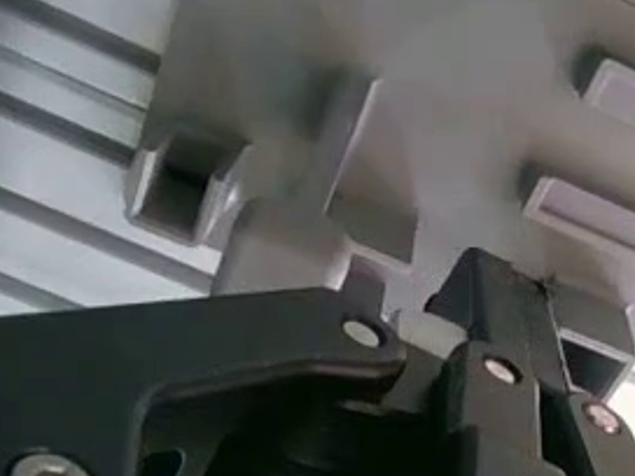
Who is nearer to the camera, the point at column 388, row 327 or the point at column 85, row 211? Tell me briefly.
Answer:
Looks like the point at column 388, row 327.
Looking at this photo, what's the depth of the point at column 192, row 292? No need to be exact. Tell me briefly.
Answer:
It's about 40 centimetres away.
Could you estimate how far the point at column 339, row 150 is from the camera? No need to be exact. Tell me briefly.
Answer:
About 29 centimetres.
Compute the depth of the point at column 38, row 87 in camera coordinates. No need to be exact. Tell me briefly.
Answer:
Maybe 37 centimetres.
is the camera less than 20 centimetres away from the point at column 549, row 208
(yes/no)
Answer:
No.
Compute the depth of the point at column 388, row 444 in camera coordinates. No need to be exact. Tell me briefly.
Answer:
11 centimetres, roughly.
